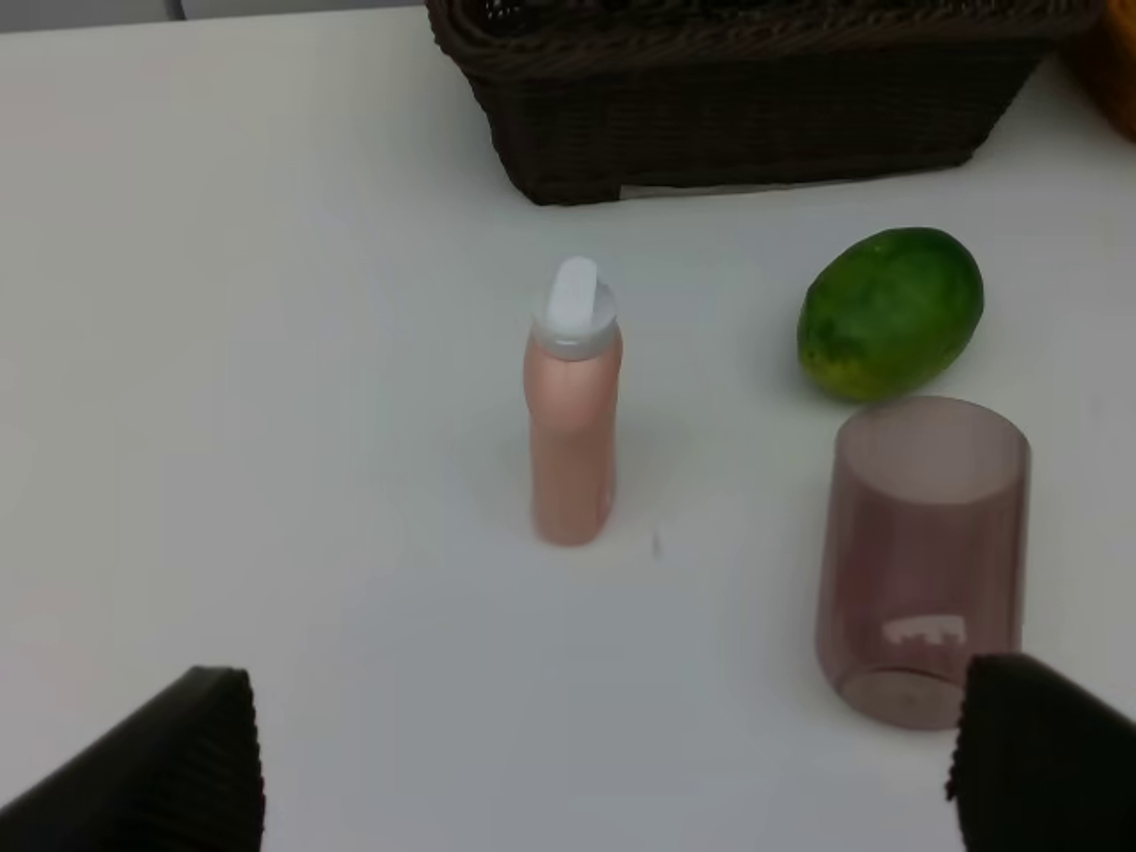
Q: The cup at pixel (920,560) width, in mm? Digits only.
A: 61
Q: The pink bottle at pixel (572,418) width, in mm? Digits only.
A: 30
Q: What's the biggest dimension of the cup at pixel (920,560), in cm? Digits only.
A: 11.0
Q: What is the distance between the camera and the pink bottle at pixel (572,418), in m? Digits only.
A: 0.347
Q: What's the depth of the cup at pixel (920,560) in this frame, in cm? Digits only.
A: 33.6
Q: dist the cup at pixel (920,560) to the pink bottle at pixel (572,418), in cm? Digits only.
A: 11.7
